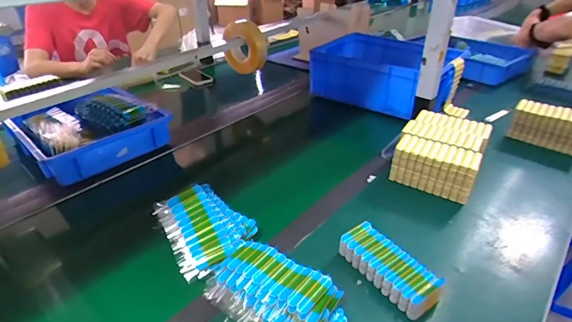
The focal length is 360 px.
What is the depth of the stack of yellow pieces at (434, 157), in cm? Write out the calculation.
Edge pixels: (398, 142), (479, 169)
Real span ≈ 18.9 cm
Apparent span = √((479 - 398)² + (169 - 142)²) = 85 px
Distance from the camera = focal length × real span / apparent span = 360 × 18.9 / 85 = 80.0 cm
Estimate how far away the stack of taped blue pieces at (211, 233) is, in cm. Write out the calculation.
Edge pixels: (176, 261), (255, 221)
Real span ≈ 15.2 cm
Apparent span = √((255 - 176)² + (261 - 221)²) = 89 px
Distance from the camera = focal length × real span / apparent span = 360 × 15.2 / 89 = 61.5 cm
